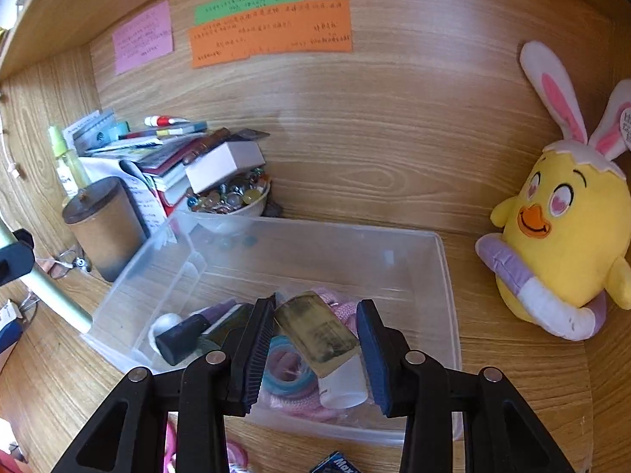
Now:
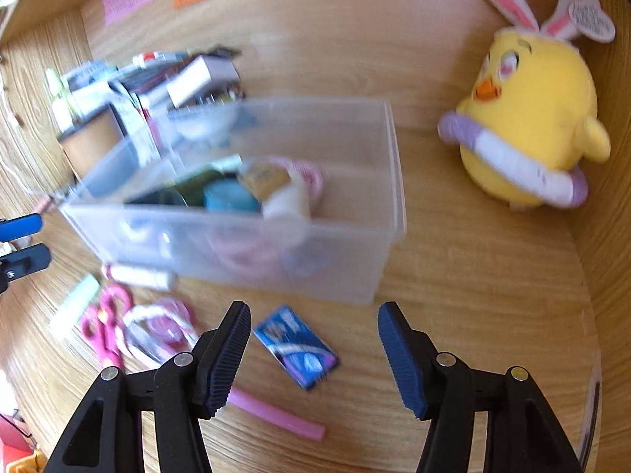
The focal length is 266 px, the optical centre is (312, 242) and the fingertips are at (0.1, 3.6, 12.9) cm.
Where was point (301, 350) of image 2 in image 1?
out of view
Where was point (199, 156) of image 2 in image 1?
[222, 252]
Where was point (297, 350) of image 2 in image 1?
out of view
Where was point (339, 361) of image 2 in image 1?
out of view
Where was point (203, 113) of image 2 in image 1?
[229, 215]
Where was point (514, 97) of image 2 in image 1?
[562, 239]
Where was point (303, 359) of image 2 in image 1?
out of view
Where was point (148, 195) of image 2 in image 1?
[181, 333]
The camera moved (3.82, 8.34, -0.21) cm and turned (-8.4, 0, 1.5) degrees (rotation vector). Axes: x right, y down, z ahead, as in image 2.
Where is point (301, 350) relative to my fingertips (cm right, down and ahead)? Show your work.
In image 1: out of view, so can't triangulate
Estimated depth ≈ 14.2 cm
Right of the camera ≈ -0.6 cm
Down from the camera ≈ 6.1 cm
Offset = (right, down, depth) − fingertips = (-0.6, 6.1, 14.2) − (0.1, 3.6, 12.9) = (-0.7, 2.5, 1.3) cm
Would closing now pinch that exact spot? no
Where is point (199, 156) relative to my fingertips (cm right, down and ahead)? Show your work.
In image 1: (222, 252)
Lens distortion: too large to triangulate
Estimated depth ≈ 28.6 cm
Right of the camera ≈ -13.5 cm
Down from the camera ≈ -10.4 cm
Offset = (right, down, depth) − fingertips = (-13.5, -10.4, 28.6) − (0.1, 3.6, 12.9) = (-13.6, -14.0, 15.7) cm
Would closing now pinch that exact spot? no
